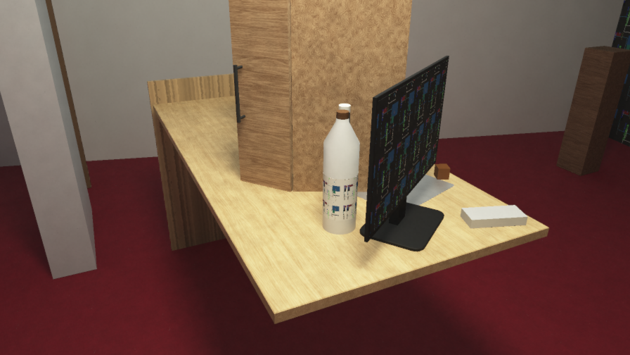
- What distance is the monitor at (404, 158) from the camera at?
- about 1.09 m
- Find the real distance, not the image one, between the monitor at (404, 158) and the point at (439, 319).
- about 1.28 m
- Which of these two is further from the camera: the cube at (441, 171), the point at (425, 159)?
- the cube at (441, 171)
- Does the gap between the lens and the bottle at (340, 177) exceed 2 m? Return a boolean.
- false
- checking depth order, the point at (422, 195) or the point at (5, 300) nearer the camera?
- the point at (422, 195)
